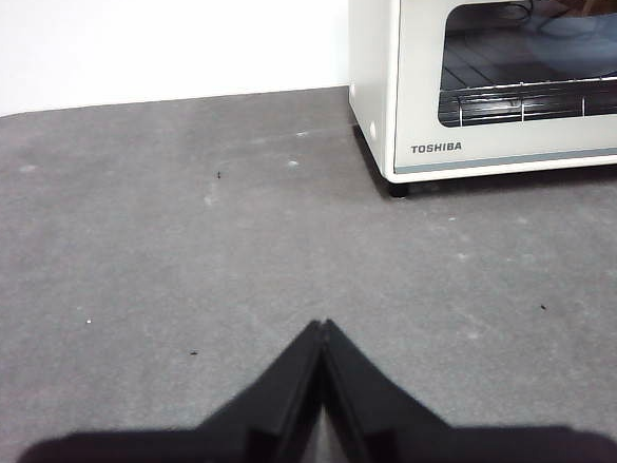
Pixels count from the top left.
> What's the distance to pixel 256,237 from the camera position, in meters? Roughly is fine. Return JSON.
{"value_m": 0.38}
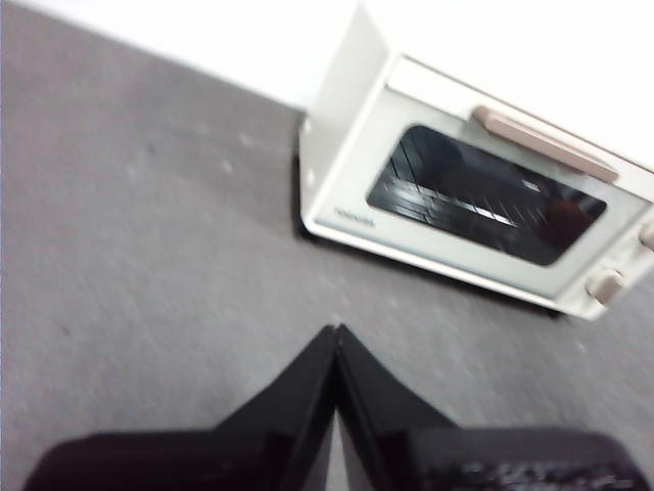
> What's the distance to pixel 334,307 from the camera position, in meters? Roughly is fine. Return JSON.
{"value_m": 0.40}
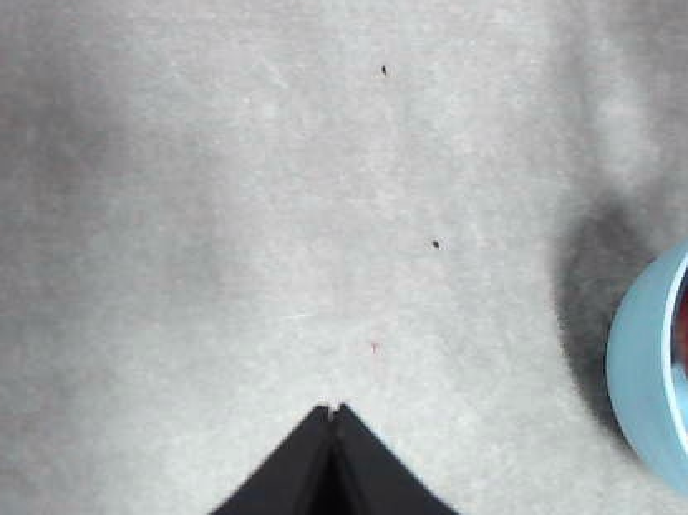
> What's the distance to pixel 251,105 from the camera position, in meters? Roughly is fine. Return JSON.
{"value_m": 0.28}
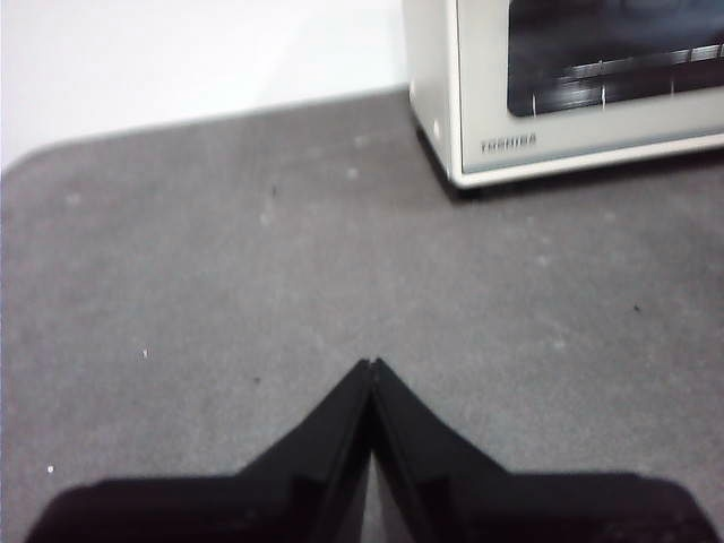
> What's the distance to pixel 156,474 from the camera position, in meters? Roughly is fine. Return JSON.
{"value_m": 0.24}
